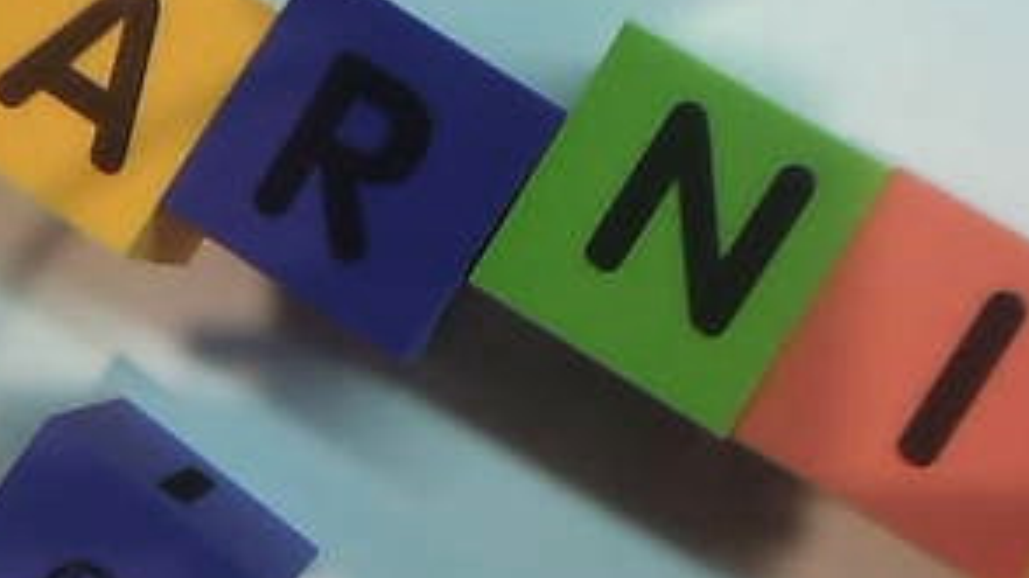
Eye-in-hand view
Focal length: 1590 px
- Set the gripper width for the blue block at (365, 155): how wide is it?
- Around 0.050 m
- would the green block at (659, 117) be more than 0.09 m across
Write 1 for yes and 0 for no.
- 0
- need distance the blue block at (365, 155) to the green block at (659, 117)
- Around 0.050 m
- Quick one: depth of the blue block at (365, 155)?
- Around 0.274 m
